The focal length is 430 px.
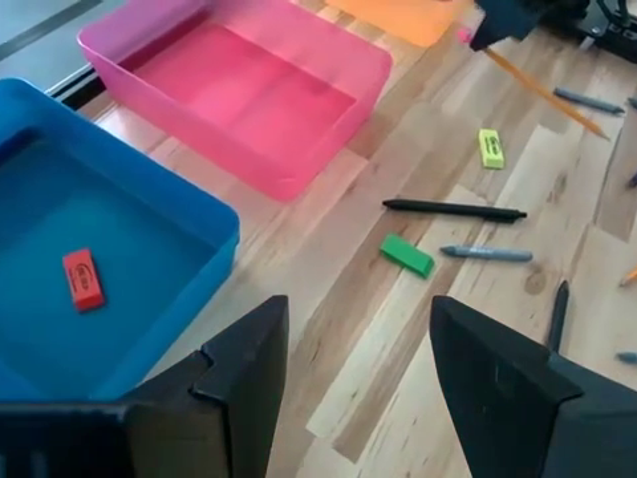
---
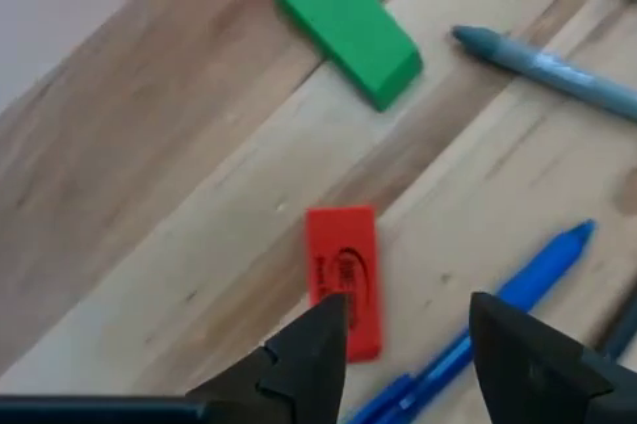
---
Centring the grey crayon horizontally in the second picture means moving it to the left.
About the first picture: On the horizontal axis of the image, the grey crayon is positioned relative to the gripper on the right.
